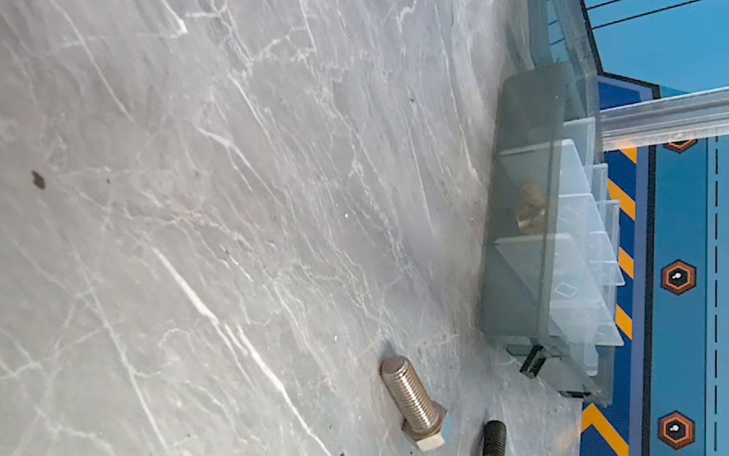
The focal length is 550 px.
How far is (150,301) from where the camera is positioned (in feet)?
0.532

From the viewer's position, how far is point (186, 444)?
16.7 cm

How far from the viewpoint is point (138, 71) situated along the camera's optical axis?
0.167m

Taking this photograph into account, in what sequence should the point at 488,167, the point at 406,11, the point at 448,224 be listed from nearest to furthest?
the point at 406,11, the point at 448,224, the point at 488,167

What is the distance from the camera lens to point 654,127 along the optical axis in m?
0.812

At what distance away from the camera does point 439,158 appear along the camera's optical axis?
0.344 meters

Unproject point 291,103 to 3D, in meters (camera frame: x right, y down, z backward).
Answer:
(-0.029, -0.044, -0.226)

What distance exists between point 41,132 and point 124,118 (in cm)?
2.5

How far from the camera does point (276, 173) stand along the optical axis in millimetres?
214

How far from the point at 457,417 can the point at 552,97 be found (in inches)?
8.82

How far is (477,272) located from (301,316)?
0.199 meters

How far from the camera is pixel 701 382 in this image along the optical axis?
0.706 meters

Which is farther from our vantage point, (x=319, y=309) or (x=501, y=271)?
(x=501, y=271)

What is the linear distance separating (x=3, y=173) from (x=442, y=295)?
0.248 metres

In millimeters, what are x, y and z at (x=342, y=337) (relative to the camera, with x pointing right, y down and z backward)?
(-10, 47, -243)

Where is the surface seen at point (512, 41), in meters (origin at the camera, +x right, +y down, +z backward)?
(0.121, -0.137, -0.476)

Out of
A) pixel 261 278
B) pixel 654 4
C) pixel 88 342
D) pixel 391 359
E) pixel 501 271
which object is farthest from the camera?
pixel 654 4

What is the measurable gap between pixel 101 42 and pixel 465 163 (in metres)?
0.260

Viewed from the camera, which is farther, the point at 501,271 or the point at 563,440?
the point at 563,440

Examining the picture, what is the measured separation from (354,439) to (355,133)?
0.435ft

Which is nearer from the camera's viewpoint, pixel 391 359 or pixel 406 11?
pixel 391 359

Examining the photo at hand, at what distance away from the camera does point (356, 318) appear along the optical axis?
0.254 metres

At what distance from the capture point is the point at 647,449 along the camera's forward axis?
2.327ft
